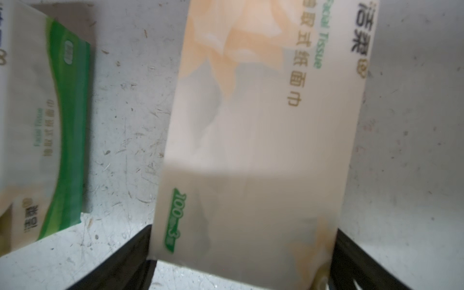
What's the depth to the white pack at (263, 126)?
Around 75 millimetres.
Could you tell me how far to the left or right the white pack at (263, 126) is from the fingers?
Right 13 millimetres.
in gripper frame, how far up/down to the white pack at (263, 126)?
Up 61 millimetres.
